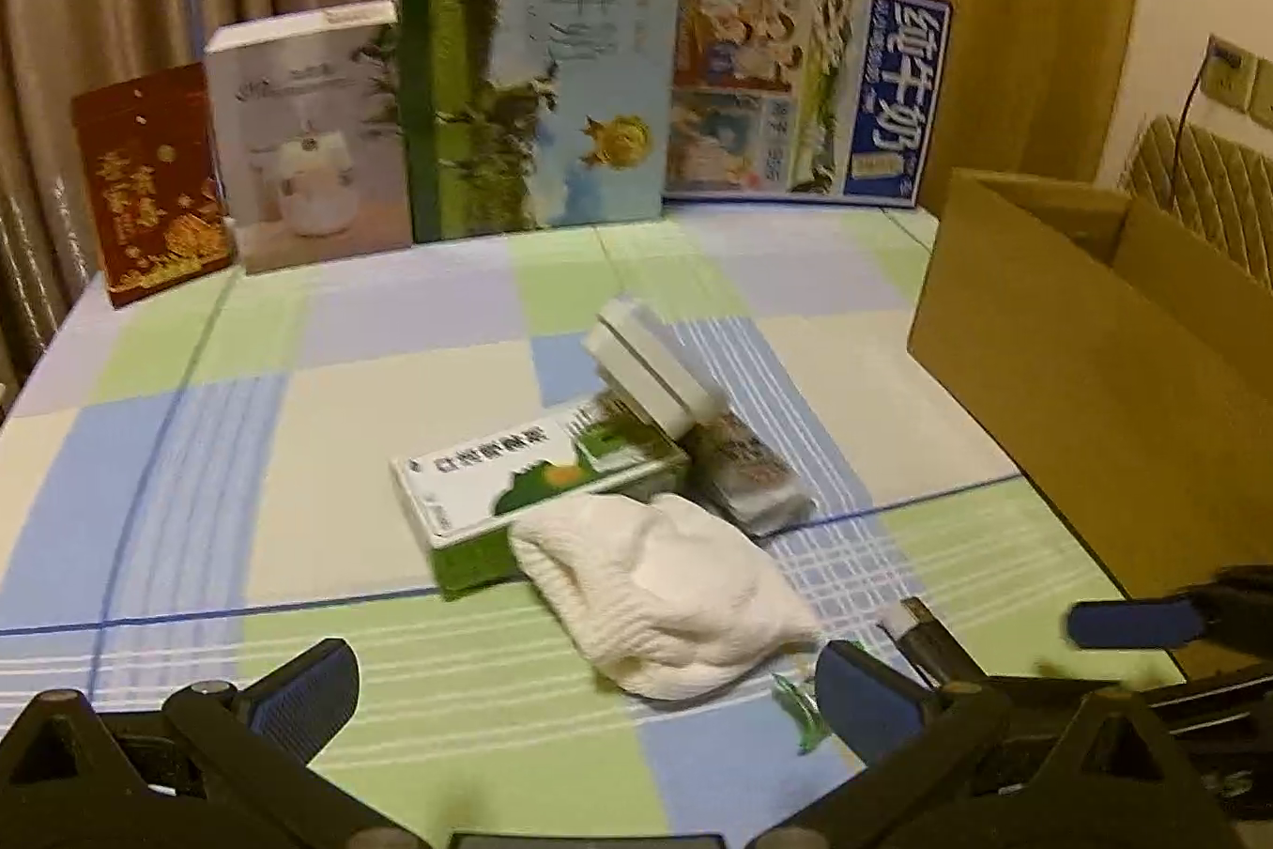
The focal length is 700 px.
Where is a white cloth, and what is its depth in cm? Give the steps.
Location: (661, 594)
Edges: (599, 495), (731, 680)
Span in pixels = sqrt((731 - 599)^2 + (680 - 495)^2) = 227 px
Real span ≈ 8.3 cm
Distance = focal length * real span / span in pixels = 700 * 8.3 / 227 = 25.6 cm
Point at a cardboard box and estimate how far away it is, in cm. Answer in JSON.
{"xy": [1182, 416], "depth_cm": 22.3}
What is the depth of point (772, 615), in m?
0.245
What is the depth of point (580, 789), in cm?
21.7
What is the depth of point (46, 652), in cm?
23.4
